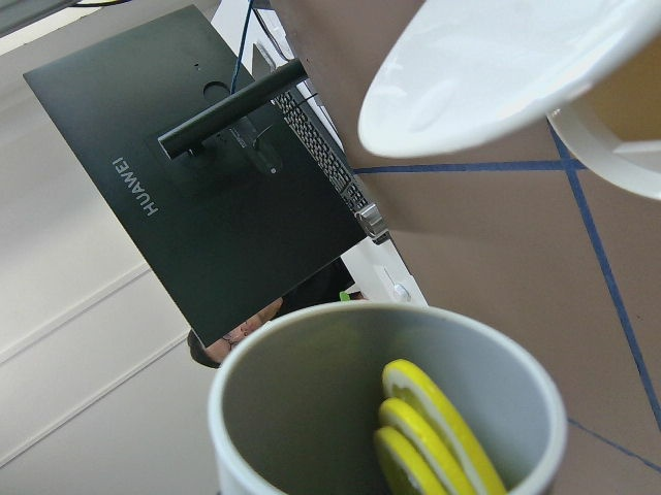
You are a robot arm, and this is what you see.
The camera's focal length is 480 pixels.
Input: Give me the depth of pixel (503, 479). A rough figure will do. Reply in plain English.
Output: Looking through the camera, pixel (503, 479) is about 12 cm away.
Input: Estimate how far from the lens pixel (160, 106) is. A rough figure will do. Reply in plain English.
Output: Pixel (160, 106) appears at a camera distance of 79 cm.
Input: Tell me if pixel (516, 398) is nearer to the camera than 8 cm. Reply YES or NO.
Output: NO.
